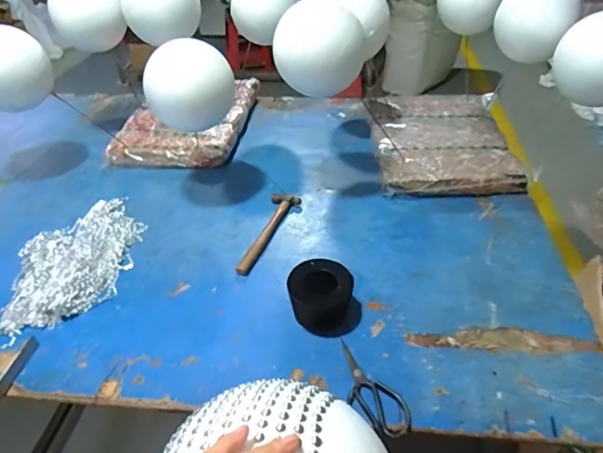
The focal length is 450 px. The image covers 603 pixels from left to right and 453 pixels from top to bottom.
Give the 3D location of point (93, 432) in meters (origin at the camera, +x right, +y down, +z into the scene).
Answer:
(-0.655, 0.647, 1.431)

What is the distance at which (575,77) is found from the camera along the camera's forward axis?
105.1 cm

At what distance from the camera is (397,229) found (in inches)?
41.86

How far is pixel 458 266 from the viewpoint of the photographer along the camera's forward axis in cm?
95.1

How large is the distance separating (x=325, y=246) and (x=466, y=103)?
82.5 cm

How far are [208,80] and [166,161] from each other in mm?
392

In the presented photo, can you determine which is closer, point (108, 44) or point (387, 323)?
point (387, 323)

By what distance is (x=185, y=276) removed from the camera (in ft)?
3.176

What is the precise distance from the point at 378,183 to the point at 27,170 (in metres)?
1.082

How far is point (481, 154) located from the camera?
1.221 meters

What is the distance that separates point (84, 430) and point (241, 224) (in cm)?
89.5

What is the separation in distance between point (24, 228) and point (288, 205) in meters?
0.671

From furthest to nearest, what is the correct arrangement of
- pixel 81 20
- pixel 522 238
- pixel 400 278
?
pixel 81 20
pixel 522 238
pixel 400 278

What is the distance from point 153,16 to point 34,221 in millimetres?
629

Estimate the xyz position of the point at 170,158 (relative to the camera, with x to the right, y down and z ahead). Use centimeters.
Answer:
(-37.8, -19.6, 131.2)

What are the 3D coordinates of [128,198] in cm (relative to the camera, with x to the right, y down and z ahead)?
(-45.6, -7.4, 119.6)

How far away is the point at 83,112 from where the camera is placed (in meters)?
1.612

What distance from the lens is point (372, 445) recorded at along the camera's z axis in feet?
1.087

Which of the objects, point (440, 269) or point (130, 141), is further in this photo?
point (130, 141)

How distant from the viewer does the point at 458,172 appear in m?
1.154

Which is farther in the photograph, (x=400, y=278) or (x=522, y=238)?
(x=522, y=238)

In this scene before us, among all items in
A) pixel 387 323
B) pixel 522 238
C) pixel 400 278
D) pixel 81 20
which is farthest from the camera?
pixel 81 20

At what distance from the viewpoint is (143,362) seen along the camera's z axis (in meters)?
0.792
